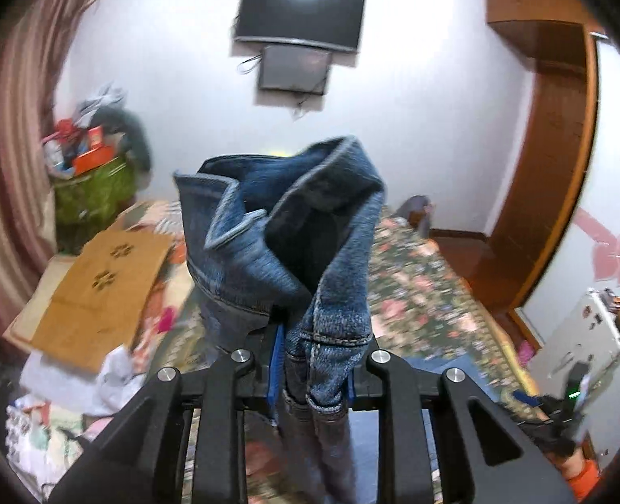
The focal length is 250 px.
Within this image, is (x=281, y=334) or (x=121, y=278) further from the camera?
(x=121, y=278)

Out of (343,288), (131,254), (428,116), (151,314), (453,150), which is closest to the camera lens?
(343,288)

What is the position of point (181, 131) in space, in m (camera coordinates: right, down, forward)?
(-0.811, -0.751, 1.277)

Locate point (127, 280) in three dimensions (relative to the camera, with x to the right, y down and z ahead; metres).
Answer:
(-0.489, 0.079, 0.528)

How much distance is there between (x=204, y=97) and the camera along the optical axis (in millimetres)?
1186

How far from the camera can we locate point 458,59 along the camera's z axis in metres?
1.152

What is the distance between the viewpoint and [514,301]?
1203 mm

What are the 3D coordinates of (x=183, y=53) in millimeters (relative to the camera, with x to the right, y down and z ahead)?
(-769, -1187, 981)

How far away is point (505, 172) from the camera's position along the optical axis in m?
1.766

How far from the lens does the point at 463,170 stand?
171.4cm

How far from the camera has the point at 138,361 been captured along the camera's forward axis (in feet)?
1.323

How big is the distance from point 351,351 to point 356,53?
5.464 feet

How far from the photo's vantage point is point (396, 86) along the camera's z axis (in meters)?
1.290

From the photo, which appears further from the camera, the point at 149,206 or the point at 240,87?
the point at 240,87

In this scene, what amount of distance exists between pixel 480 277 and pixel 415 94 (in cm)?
147.2

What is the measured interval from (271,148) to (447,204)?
5.020 ft

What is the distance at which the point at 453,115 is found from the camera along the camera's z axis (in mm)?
1424

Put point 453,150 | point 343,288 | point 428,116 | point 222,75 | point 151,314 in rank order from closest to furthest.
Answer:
point 343,288, point 151,314, point 222,75, point 428,116, point 453,150

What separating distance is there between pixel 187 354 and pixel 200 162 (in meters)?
1.391

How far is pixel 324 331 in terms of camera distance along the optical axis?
3.05 inches

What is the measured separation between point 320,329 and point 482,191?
8.109ft

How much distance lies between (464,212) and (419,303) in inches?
76.10

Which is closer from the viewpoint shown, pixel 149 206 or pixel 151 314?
pixel 151 314
